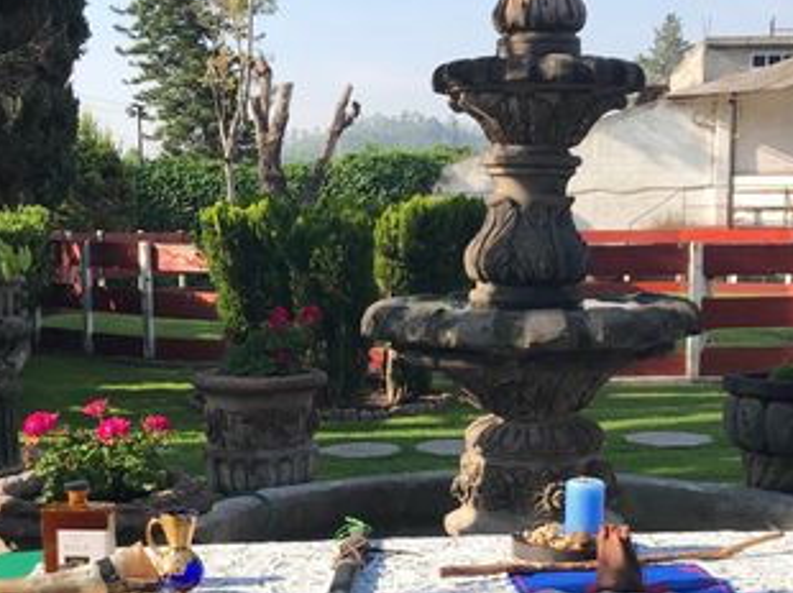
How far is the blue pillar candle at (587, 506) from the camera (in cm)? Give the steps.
Edge pixels: (584, 476), (584, 536)
Physical size: about 15.8 cm
Size in the image = 536 - 476 = 60 px
Focal length: about 1290 px
Depth = focal length * physical size / size in the image = 1290 * 15.8 / 60 = 339.7 cm
